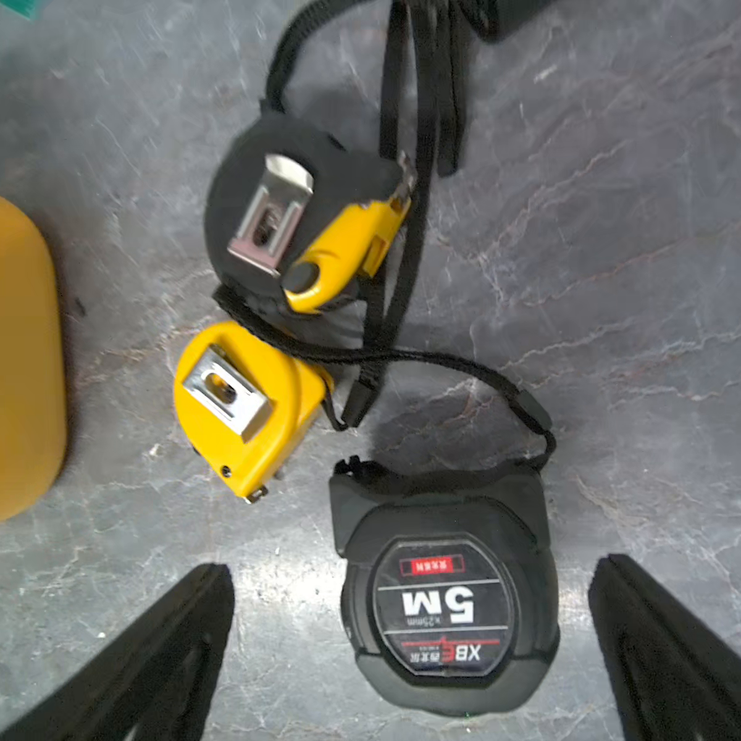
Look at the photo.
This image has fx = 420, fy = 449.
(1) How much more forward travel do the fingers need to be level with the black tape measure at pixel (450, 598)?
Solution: 1.8 centimetres
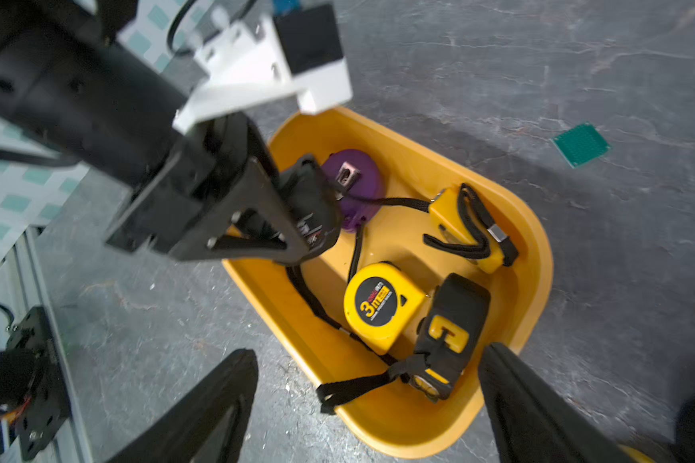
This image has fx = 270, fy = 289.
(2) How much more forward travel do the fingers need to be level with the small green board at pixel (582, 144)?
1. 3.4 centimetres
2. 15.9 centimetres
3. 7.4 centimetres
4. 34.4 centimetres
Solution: 2
